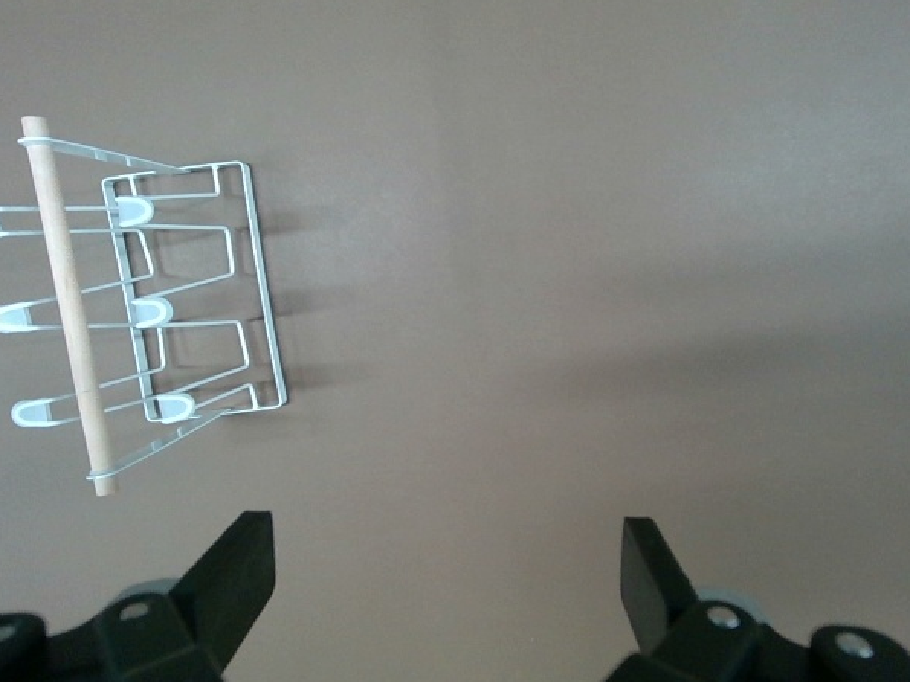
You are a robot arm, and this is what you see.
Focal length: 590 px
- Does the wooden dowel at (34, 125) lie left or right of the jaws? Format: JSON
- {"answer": "left"}
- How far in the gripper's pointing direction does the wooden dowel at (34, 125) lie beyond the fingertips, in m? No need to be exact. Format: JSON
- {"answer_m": 0.22}
